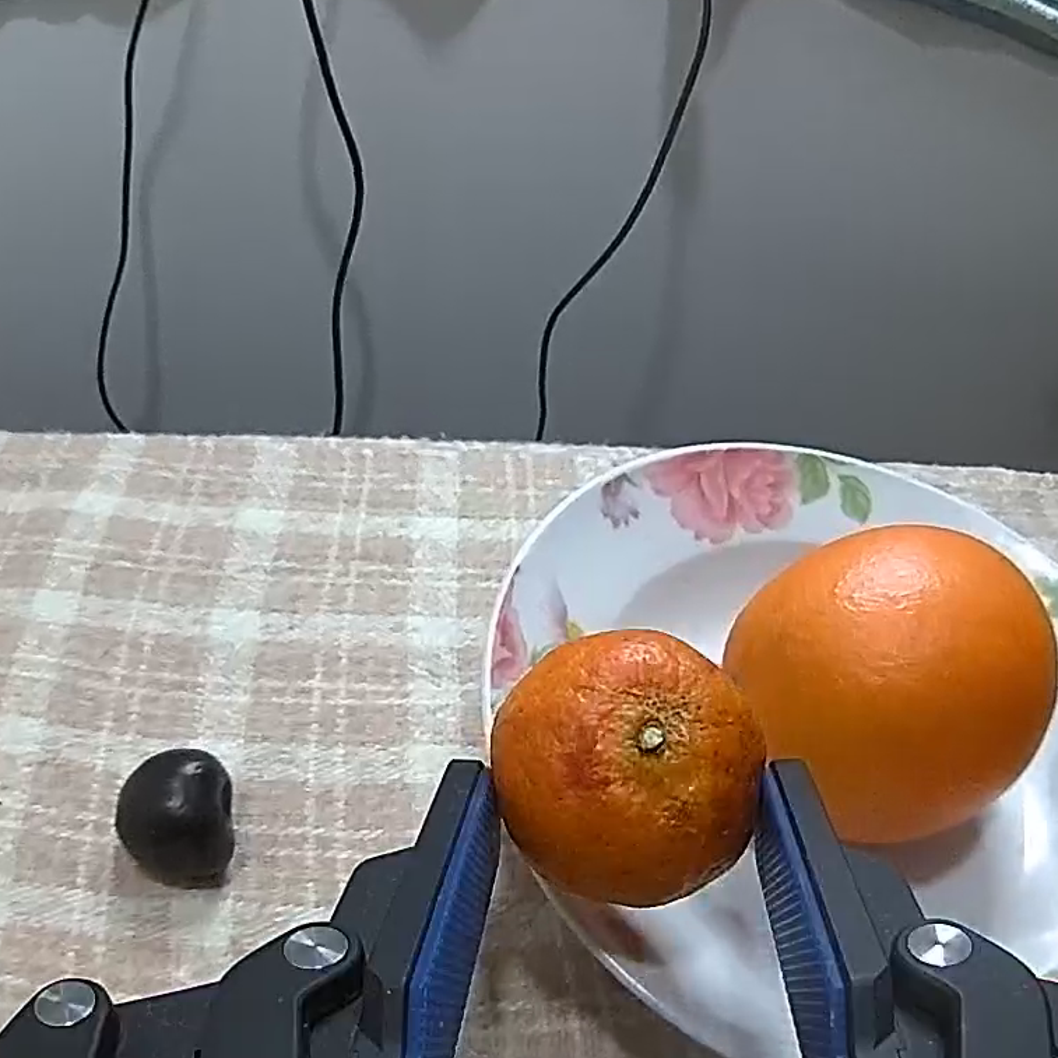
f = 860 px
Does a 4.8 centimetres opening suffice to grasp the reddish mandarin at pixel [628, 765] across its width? yes
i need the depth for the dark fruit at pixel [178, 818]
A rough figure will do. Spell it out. fourteen centimetres
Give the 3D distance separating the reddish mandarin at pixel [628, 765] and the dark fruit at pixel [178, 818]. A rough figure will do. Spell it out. nine centimetres
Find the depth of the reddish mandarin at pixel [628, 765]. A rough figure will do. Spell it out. ten centimetres
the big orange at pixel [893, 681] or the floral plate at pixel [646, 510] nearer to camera the big orange
